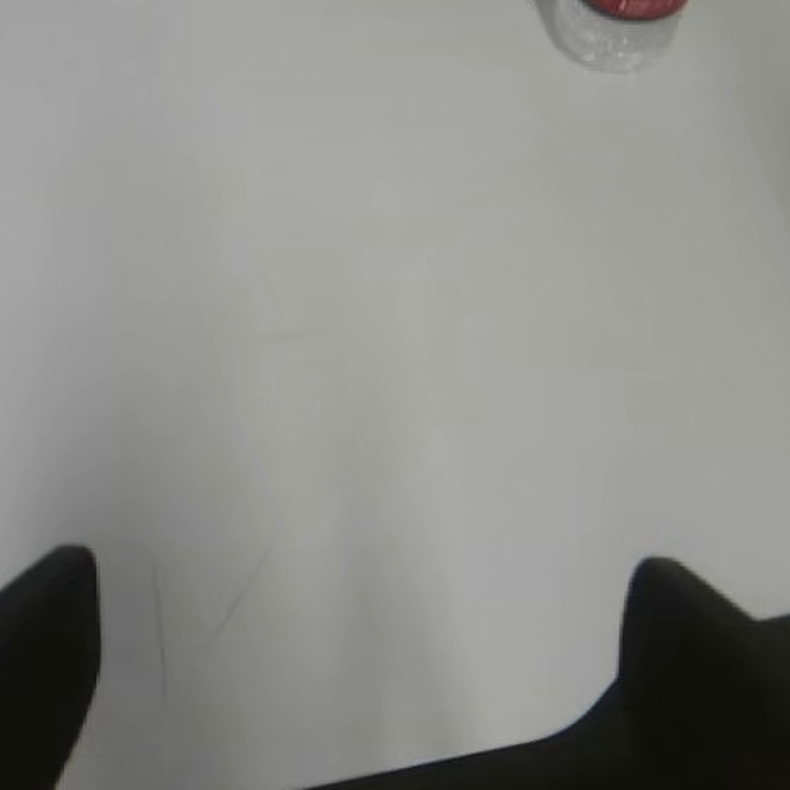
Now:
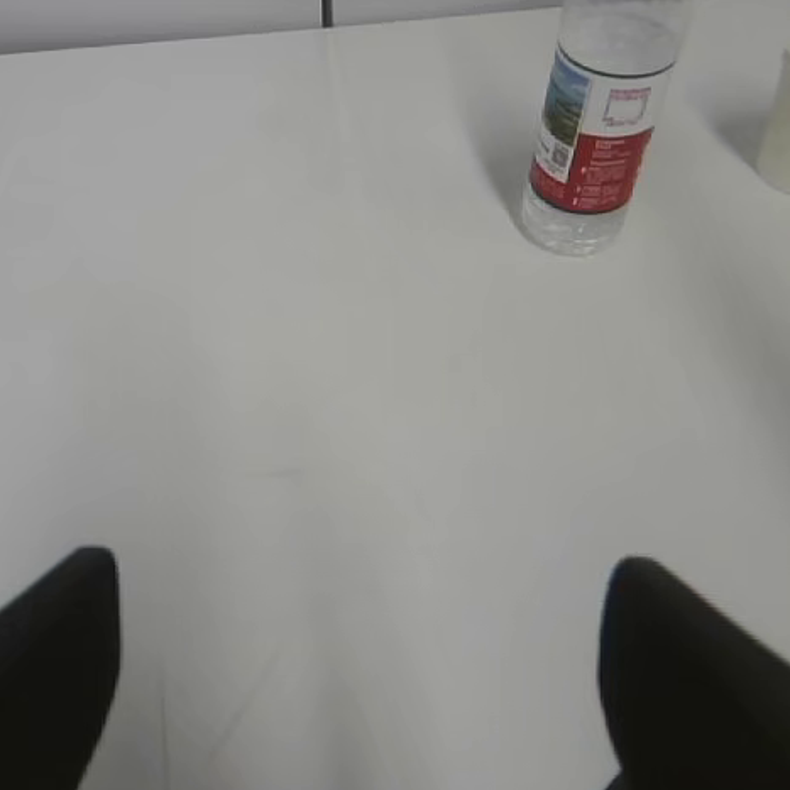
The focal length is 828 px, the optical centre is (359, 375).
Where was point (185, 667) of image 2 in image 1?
[179, 552]
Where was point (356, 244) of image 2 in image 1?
[359, 62]
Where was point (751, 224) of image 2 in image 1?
out of view
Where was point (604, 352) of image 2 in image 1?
[643, 192]
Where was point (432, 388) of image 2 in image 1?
[444, 239]
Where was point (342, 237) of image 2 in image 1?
[343, 54]
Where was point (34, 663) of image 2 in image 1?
on the gripper
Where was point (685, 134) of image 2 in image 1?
out of view
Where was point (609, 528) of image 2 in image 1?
[637, 399]
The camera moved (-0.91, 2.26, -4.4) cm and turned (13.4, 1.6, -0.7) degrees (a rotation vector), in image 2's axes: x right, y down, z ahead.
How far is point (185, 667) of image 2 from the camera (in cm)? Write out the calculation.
In image 1: (179, 552)
Lens distortion: small
Without the rotation = (179, 552) rotated by (-13.4, -1.6, 0.7) degrees = (135, 769)
Shift in y = 769 - 667 = 102 px
Pixels from centre = 769 - 375 = 394 px
Depth = (focal length * move down - pixels from centre * move ahead) / shift = (828 * 2.26 - 394 * (-4.4)) / 102 = (1871.28 - (-1733.6)) / 102 = 3604.88 / 102 = 35.3 cm
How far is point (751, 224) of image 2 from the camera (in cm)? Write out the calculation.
In image 1: out of view, so can't triangulate
Depth ≈ 53.1 cm
